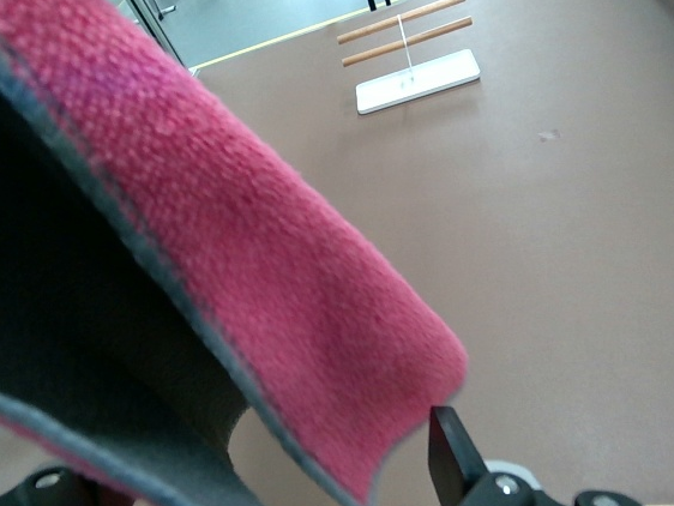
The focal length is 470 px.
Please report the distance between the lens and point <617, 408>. Depth: 433 millimetres.
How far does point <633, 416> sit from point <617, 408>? The distance is about 14 millimetres.
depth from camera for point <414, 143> Its depth is about 779 millimetres.
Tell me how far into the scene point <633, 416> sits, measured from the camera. Its depth is about 424 millimetres.
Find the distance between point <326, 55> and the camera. I'd say 1092 millimetres.
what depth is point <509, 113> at Maybe 743 millimetres.
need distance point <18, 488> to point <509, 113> Best guess: 780 millimetres.
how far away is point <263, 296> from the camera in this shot I'd say 116 millimetres.
